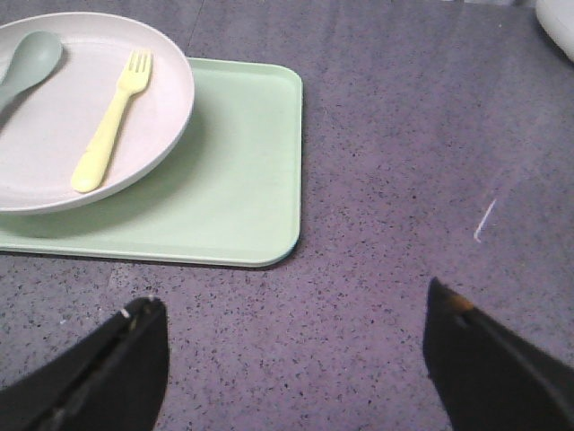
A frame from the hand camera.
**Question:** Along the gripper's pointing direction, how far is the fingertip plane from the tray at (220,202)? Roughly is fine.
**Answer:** ~241 mm

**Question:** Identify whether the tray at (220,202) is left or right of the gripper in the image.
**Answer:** left

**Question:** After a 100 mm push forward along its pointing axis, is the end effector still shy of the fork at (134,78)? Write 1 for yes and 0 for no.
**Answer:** 1

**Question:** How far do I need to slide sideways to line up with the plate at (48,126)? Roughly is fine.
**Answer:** left by 221 mm

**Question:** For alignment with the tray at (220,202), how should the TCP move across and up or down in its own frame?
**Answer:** left by 57 mm, then down by 54 mm

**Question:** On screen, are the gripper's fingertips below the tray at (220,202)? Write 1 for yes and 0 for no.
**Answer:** 1

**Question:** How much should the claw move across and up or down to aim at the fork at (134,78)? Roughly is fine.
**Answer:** left by 151 mm, then up by 34 mm

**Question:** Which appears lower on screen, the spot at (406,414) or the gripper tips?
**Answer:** the spot at (406,414)

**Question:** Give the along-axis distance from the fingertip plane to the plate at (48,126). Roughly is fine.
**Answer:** ~307 mm

